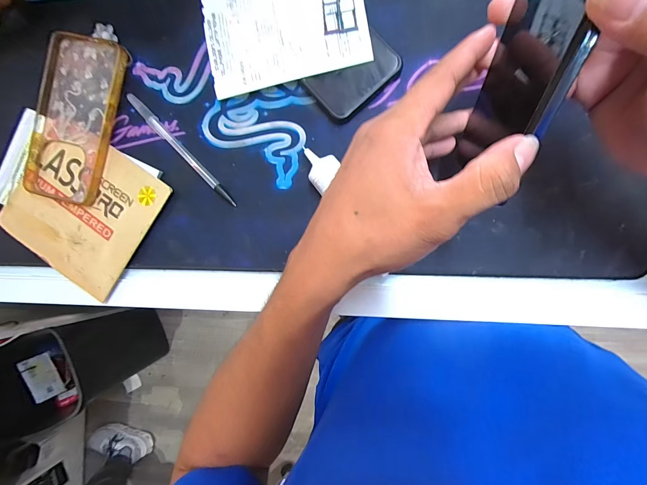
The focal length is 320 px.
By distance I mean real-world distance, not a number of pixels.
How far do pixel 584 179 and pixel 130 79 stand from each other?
1.442 ft

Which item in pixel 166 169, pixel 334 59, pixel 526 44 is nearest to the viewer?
pixel 526 44

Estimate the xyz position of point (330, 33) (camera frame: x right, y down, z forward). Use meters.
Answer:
(0.006, -0.193, 0.292)

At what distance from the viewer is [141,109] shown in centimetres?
32.4

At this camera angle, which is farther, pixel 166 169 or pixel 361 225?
pixel 166 169

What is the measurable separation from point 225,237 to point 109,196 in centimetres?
12.8

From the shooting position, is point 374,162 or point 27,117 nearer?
point 374,162

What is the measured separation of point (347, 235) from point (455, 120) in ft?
0.415

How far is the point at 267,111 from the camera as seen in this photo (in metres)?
0.312

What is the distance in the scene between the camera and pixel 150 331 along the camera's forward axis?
1307mm

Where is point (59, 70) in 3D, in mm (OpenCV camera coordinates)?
(-271, -177, 326)

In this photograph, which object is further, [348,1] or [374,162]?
[348,1]

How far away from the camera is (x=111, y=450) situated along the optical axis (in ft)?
4.072

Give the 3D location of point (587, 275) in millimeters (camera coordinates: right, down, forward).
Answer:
(222, 28, 267)

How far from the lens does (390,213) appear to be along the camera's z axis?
16.7cm

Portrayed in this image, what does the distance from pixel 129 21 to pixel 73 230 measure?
8.96 inches

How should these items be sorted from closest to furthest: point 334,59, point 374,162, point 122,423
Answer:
1. point 374,162
2. point 334,59
3. point 122,423

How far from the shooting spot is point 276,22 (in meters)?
0.299

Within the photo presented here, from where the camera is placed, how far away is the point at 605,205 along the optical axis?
0.876 ft

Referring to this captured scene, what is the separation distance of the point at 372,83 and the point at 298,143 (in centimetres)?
8.6

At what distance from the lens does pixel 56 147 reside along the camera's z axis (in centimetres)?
33.2

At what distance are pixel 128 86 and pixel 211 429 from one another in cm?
33.7

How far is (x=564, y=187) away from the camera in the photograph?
0.888ft
